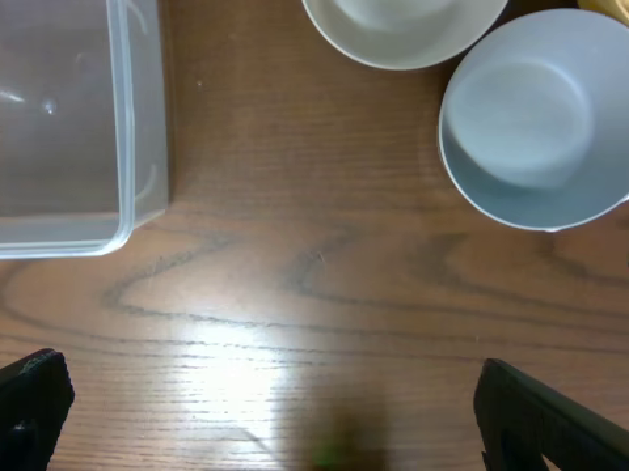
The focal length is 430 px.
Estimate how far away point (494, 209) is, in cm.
25.8
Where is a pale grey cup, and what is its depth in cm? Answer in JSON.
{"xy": [553, 118], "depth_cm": 27.2}
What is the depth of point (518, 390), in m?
0.076
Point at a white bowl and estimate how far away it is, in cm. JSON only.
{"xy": [399, 34], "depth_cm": 27.4}
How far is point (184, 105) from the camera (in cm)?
29.5
